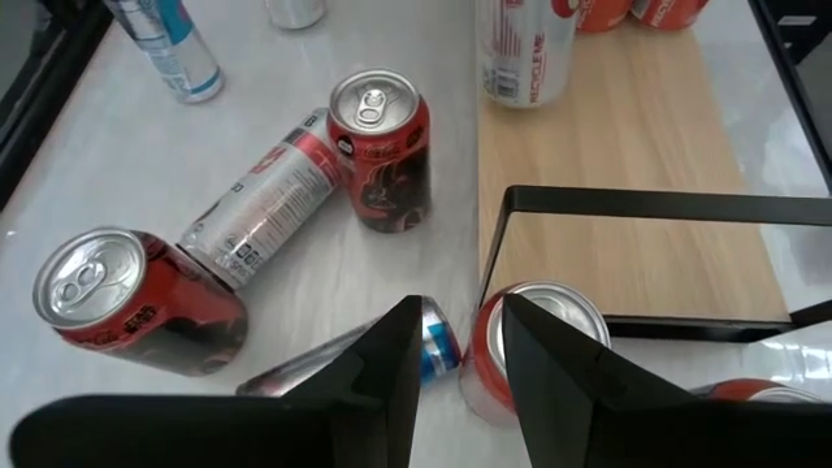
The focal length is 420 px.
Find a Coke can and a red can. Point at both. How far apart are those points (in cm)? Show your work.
Coke can: pixel (235, 235), depth ≈ 29.8 cm
Red can: pixel (128, 299), depth ≈ 20.3 cm
Offset across the image ≈ 3.4 cm
Depth offset = 29.8 − 20.3 = 9.5 cm
Straight-line distance = √(offset across the image² + depth offset²) = √(3.4² + 9.5²) = 10.1 cm
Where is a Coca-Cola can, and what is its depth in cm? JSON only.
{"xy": [524, 26], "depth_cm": 27.6}
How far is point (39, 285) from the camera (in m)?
0.21
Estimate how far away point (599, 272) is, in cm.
28.7
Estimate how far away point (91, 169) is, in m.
0.39
